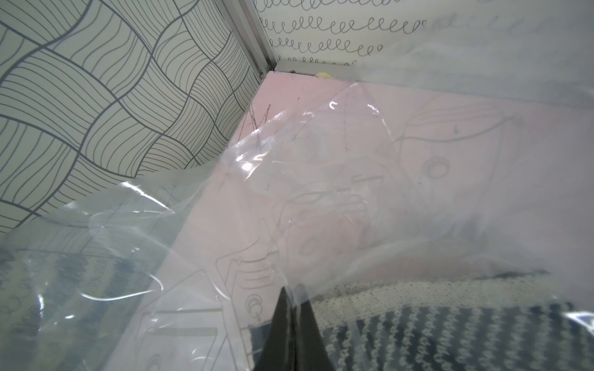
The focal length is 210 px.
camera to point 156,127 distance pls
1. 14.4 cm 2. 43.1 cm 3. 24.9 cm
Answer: 3
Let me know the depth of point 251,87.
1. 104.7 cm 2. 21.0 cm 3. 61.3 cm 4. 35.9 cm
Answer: 4
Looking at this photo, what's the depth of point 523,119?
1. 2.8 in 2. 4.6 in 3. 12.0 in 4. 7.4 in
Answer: 4
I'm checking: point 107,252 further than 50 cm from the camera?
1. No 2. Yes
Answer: 1
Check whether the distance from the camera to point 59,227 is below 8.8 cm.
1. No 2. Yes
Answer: 1
